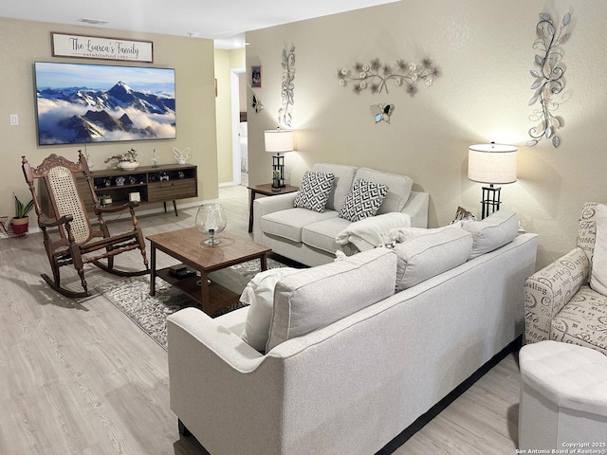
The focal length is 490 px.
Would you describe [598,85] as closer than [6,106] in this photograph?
Yes

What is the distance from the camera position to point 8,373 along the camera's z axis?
2807 millimetres

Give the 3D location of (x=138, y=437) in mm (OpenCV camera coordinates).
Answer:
(-768, 980, 2277)

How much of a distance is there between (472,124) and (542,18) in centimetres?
90

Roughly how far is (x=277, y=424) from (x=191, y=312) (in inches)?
28.1

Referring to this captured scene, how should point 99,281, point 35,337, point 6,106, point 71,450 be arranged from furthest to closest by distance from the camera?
point 6,106, point 99,281, point 35,337, point 71,450

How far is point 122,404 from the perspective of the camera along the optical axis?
2.52 metres

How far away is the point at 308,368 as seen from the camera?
164cm

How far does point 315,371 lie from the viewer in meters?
1.67

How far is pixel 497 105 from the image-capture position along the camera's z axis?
380cm

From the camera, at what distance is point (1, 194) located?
218 inches

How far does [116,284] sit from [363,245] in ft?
6.97

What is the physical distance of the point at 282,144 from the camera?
18.3 ft

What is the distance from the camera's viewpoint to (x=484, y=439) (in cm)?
227

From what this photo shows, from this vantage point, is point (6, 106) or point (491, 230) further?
point (6, 106)

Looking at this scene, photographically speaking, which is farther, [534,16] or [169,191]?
[169,191]

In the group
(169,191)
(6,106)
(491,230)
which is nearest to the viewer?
(491,230)

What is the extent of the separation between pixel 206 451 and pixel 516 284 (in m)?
1.92

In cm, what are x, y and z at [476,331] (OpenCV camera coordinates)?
(90, 54, 253)

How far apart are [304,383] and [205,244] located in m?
2.19

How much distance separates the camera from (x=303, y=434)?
66.8 inches

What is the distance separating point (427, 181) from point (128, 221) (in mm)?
3937

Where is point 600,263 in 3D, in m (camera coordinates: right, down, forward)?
(1.75, 0.21, 2.87)
